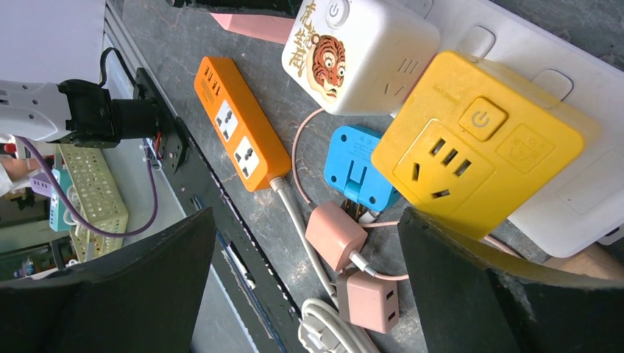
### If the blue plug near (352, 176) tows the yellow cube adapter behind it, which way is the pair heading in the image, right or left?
left

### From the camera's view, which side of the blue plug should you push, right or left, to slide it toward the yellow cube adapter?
left

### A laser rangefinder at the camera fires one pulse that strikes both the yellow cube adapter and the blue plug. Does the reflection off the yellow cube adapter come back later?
no

